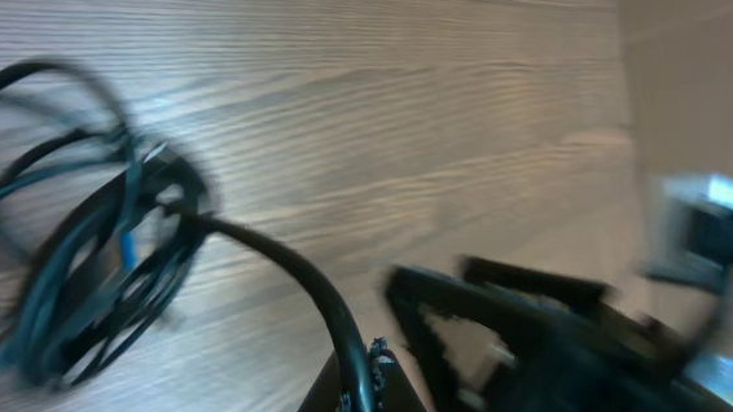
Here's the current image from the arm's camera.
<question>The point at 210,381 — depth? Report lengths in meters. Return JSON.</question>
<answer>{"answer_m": 0.353}</answer>
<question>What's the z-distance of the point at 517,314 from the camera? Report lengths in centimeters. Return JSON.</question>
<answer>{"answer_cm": 14.1}</answer>
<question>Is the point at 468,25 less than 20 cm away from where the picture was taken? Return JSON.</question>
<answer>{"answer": false}</answer>
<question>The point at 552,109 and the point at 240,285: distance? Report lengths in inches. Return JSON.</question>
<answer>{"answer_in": 21.1}</answer>
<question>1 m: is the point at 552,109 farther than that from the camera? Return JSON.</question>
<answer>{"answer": false}</answer>
